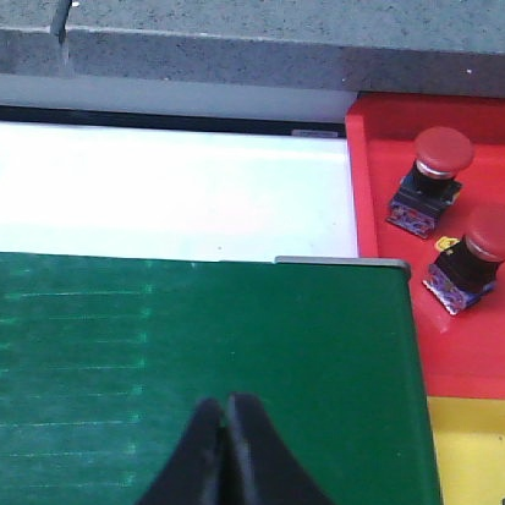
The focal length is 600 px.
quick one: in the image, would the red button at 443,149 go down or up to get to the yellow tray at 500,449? down
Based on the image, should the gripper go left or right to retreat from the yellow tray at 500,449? left
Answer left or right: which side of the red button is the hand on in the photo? left
